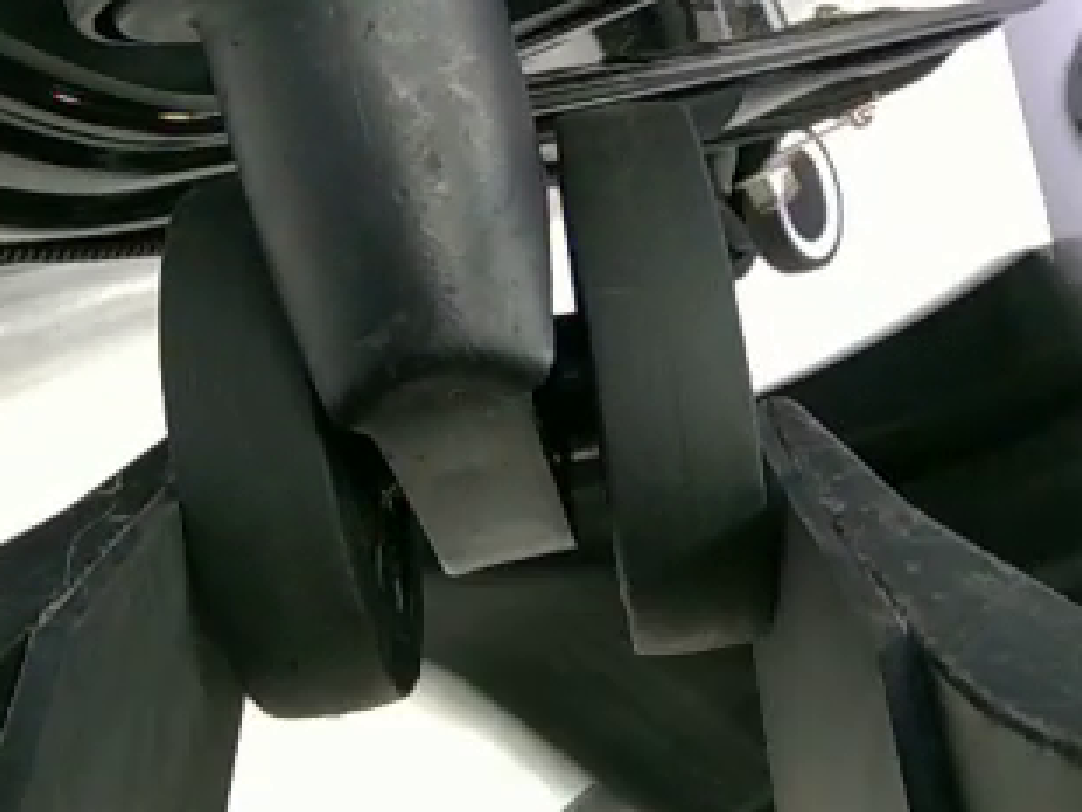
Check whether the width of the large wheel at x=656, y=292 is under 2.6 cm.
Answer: Yes
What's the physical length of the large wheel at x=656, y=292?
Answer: 49 mm
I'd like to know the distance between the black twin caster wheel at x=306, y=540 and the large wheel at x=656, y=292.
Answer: 37 mm
